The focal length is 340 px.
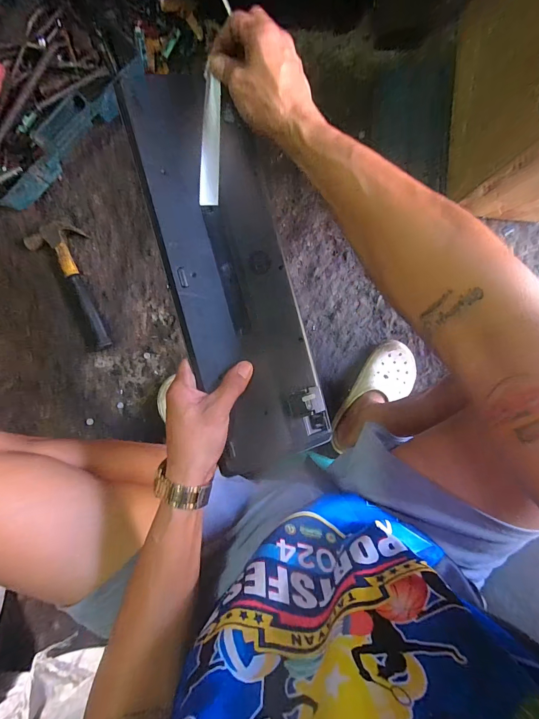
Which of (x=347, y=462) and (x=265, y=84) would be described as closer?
(x=265, y=84)

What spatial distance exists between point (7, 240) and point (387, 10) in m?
0.886

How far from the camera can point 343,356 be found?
2.454ft

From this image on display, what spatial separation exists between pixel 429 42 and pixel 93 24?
64.8cm

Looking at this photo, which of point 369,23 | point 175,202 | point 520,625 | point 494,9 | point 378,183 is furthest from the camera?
point 369,23

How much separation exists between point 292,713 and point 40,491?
0.290m

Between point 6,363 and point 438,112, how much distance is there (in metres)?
1.066

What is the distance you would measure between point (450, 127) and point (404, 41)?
0.602ft

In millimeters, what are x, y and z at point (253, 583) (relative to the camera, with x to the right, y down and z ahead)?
(-14, 202, 302)

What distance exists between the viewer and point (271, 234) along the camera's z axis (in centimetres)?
37.8

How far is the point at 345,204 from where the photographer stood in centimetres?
29.1

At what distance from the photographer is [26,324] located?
2.413 ft

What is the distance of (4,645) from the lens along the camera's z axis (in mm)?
621

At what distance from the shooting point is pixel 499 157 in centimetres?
57.2

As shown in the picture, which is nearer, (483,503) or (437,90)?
(483,503)

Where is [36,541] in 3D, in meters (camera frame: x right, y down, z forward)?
(-0.231, 0.181, 0.332)

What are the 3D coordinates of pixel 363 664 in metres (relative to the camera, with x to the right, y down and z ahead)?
(0.061, 0.197, 0.215)

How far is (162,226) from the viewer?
0.342 m

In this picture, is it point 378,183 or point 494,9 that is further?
point 494,9

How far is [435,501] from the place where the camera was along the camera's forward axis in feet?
1.285

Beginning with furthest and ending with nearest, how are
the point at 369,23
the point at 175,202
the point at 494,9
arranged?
the point at 369,23
the point at 494,9
the point at 175,202

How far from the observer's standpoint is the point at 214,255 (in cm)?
35.9

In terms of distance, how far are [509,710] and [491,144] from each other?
738mm
